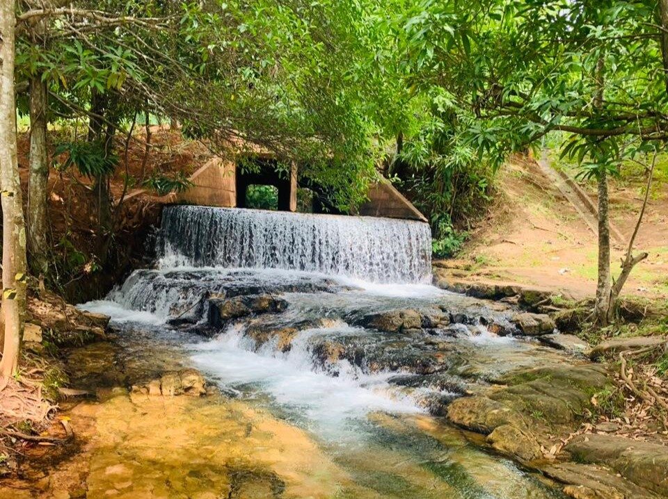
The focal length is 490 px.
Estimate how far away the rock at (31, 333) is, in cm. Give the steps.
Edge pixels: (23, 333), (42, 333)
Real size ≈ 17.9 cm
Size in the image = 42 - 23 = 19 px
Distance = focal length × real size / size in the image = 490 × 17.9 / 19 = 461.6 cm
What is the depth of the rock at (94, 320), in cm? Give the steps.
Edge pixels: (82, 312), (109, 320)
Real size ≈ 37.8 cm
Size in the image = √((109 - 82)² + (320 - 312)²) = 28 px
Distance = focal length × real size / size in the image = 490 × 37.8 / 28 = 661.5 cm
